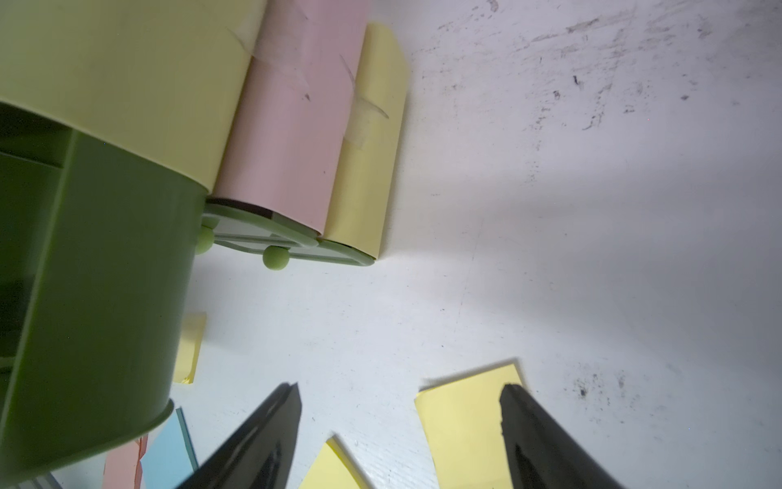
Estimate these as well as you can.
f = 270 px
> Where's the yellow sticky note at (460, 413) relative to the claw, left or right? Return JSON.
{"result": "right"}
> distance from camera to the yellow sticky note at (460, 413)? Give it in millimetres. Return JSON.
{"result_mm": 199}
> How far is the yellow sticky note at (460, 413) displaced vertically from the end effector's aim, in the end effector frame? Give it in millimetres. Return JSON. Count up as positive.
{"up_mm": -104}
